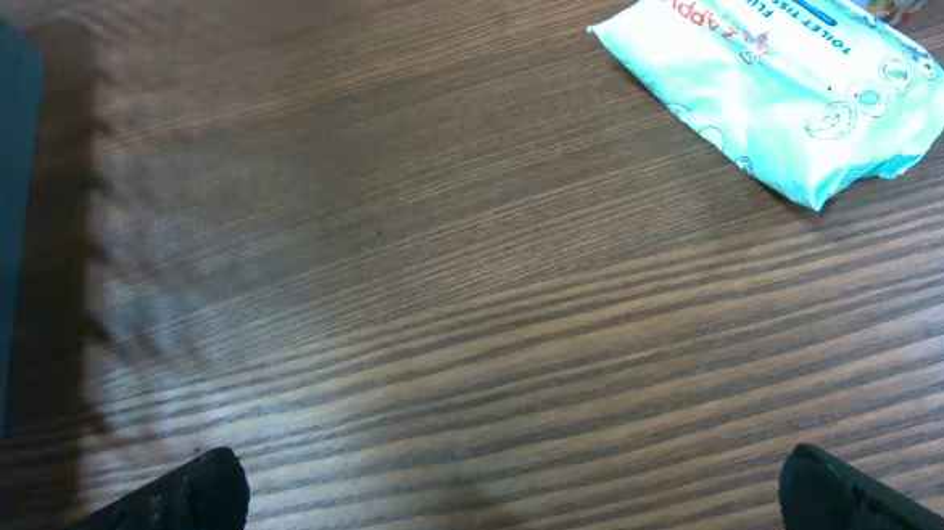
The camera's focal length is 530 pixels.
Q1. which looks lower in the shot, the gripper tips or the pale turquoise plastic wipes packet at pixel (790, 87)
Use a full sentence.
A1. The gripper tips are lower in the shot.

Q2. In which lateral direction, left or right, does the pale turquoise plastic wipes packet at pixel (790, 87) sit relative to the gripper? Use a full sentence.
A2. The pale turquoise plastic wipes packet at pixel (790, 87) lies to the gripper's right.

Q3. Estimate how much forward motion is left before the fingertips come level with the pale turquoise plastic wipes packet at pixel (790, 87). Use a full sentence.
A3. The remaining forward travel before the fingers are even with the pale turquoise plastic wipes packet at pixel (790, 87) is 12.1 centimetres.

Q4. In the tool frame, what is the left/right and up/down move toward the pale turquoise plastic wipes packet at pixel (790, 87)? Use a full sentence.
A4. The in-plane displacement from the gripper axis to the pale turquoise plastic wipes packet at pixel (790, 87) amounts to 9.4 centimetres to the right and 5.7 centimetres up.

